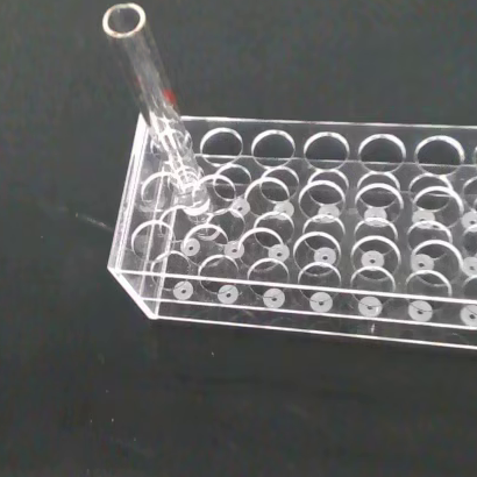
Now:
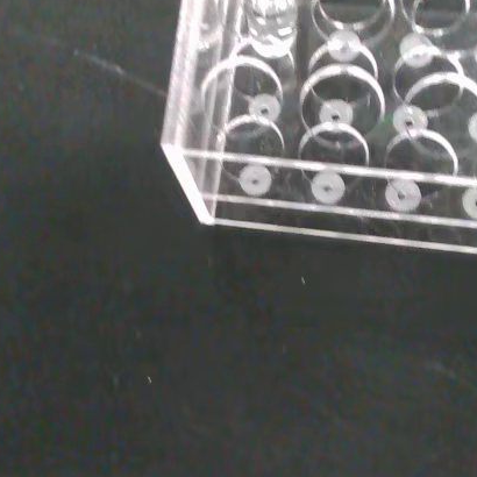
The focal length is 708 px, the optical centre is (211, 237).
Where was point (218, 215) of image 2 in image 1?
[159, 313]
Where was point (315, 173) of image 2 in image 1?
[220, 285]
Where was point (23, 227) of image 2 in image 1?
[37, 324]
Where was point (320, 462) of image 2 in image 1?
[219, 471]
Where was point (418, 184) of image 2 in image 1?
[283, 291]
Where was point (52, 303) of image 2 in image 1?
[53, 372]
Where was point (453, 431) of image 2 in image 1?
[303, 448]
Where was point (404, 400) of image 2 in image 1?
[273, 429]
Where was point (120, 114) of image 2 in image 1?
[102, 252]
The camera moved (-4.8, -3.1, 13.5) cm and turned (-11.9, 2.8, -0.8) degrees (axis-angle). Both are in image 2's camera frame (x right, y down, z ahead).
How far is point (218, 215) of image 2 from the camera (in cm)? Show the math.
Same point in image 1: (159, 313)
Lens distortion: small
With the camera's turn undone = (159, 313) rotated by (11.9, -2.8, 0.8) degrees = (124, 164)
Parallax in x = 124 - 218 = -94 px
Pixels from centre = 124 - 211 = -87 px
Depth = (focal length * move right - pixels from centre * move ahead) / parallax = (708 * (-4.8) - (-87) * 13.5) / (-94) = (-3398.4 - (-1174.5)) / (-94) = -2223.9 / (-94) = 23.7 cm
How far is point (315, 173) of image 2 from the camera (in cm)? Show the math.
Same point in image 1: (220, 285)
Lens distortion: small
With the camera's turn undone = (220, 285) rotated by (11.9, -2.8, 0.8) degrees = (186, 137)
Parallax in x = 186 - 315 = -129 px
Pixels from centre = 186 - 211 = -25 px
Depth = (focal length * move right - pixels from centre * move ahead) / parallax = (708 * (-4.8) - (-25) * 13.5) / (-129) = (-3398.4 - (-337.5)) / (-129) = -3060.9 / (-129) = 23.7 cm
